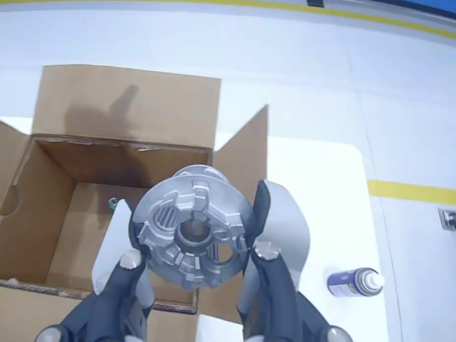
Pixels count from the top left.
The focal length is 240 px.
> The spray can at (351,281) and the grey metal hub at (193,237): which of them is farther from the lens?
The spray can.
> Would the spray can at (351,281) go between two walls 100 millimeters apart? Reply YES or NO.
YES.
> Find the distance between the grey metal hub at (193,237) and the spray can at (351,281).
38.8 centimeters.
